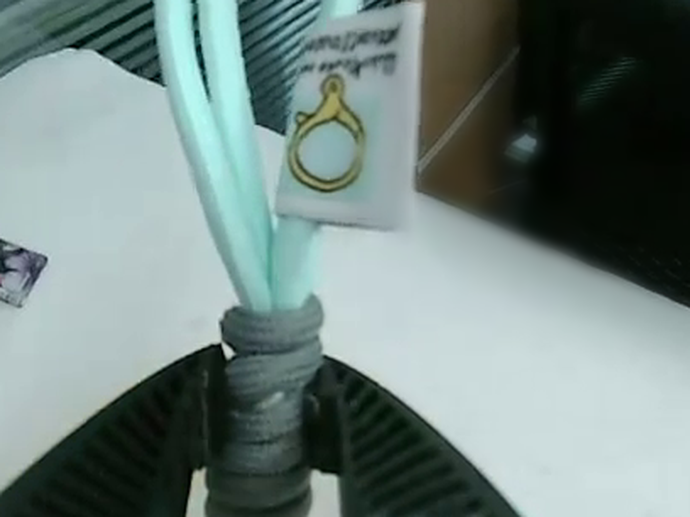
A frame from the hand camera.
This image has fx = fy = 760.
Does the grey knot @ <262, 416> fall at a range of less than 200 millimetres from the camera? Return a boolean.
True

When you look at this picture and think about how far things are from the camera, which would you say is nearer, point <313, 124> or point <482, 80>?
Point <313, 124>

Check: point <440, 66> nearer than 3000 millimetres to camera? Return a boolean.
True

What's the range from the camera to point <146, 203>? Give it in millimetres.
About 599 millimetres

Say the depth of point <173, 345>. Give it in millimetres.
About 503 millimetres

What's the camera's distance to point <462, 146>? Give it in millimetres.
About 1433 millimetres

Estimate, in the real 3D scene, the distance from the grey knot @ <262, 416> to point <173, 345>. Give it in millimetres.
About 389 millimetres

